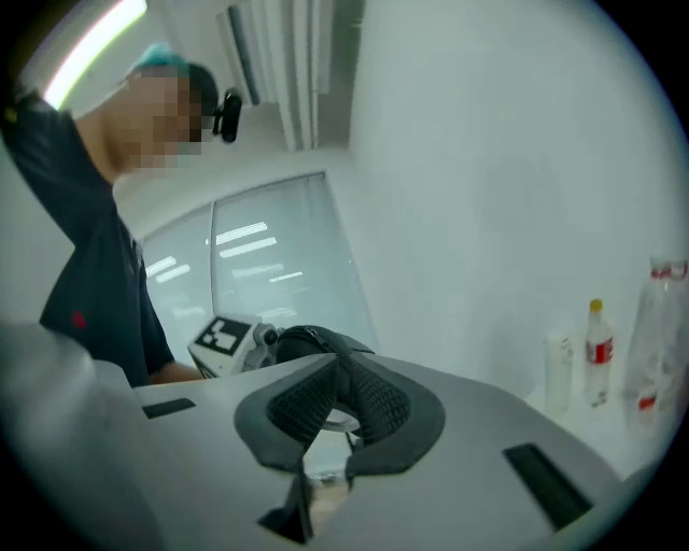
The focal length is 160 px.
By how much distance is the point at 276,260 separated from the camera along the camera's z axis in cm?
118.0

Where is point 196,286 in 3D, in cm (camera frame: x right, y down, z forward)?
(-122.2, 11.6, 109.2)

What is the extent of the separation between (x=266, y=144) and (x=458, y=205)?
2.042 meters

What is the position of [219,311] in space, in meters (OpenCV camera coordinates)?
(-0.952, 0.299, 1.065)

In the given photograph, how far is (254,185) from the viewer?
1.345 metres

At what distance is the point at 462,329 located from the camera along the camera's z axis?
22.09 inches

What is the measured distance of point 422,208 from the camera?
669 mm

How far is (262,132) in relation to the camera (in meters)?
1.539

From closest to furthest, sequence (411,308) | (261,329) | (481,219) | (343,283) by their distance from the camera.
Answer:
(261,329) → (481,219) → (411,308) → (343,283)

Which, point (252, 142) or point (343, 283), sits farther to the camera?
point (252, 142)

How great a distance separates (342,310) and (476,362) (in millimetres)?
813

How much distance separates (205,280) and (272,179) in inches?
43.34

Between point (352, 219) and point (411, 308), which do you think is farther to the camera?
point (352, 219)

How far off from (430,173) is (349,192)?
0.894 meters

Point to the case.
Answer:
[306, 342]

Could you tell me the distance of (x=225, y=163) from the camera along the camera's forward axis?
141.5 centimetres

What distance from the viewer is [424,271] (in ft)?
2.521

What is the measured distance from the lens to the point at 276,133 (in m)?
1.528
